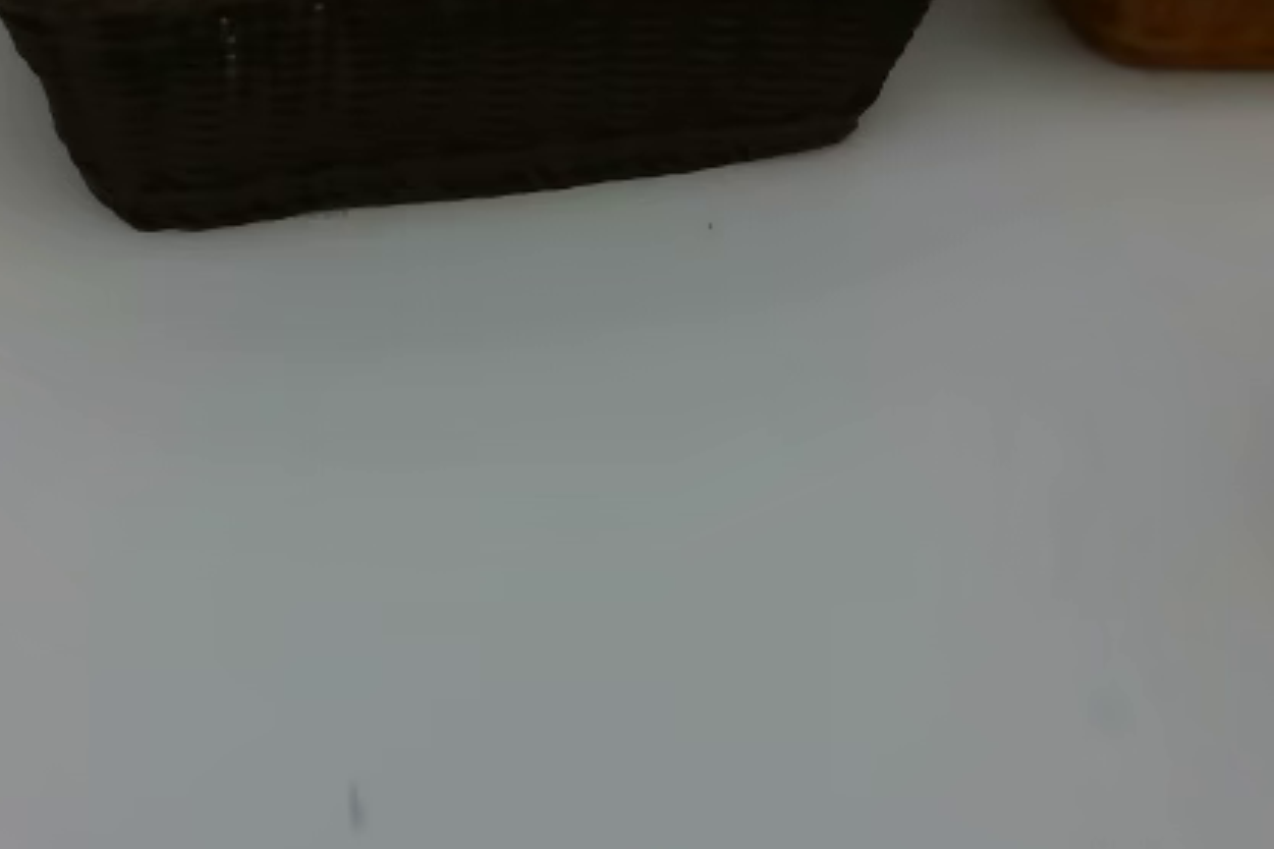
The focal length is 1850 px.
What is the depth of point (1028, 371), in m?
0.420
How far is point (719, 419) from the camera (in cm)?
40.4
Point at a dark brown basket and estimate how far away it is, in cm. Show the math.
Position in the image: (450, 56)
Opposite edges: (4, 24), (918, 24)
Size in pixels = 918 − 4 = 914 px
Real size ≈ 20.0 cm
Depth = focal length × real size ÷ size in pixels = 1850 × 20.0 ÷ 914 = 40.5 cm
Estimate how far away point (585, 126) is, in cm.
42.5
